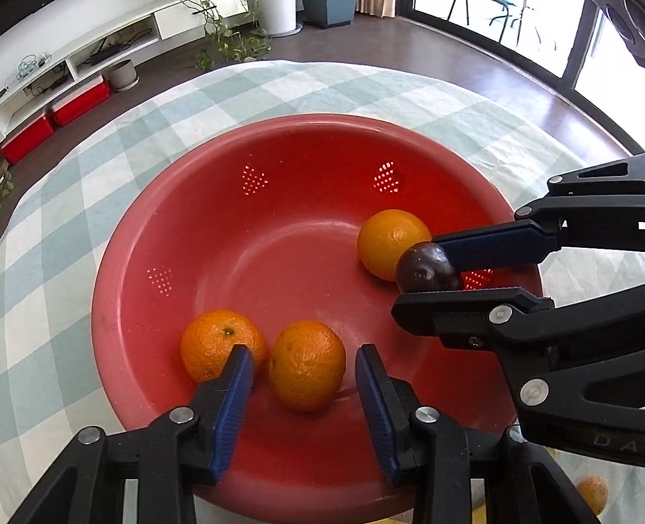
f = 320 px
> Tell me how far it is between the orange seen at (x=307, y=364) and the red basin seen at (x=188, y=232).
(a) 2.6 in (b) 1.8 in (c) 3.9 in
c
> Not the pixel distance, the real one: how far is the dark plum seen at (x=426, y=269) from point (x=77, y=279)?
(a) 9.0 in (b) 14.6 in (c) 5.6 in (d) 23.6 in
a
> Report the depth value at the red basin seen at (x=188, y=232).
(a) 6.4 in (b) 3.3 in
a
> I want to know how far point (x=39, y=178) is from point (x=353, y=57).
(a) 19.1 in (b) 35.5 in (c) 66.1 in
c
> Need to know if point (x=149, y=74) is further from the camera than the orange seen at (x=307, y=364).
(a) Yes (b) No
a
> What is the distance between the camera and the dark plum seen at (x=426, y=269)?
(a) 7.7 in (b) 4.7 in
b
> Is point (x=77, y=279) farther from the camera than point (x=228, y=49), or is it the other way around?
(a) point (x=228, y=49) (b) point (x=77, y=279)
a
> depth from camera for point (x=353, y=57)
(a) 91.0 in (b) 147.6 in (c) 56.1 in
c
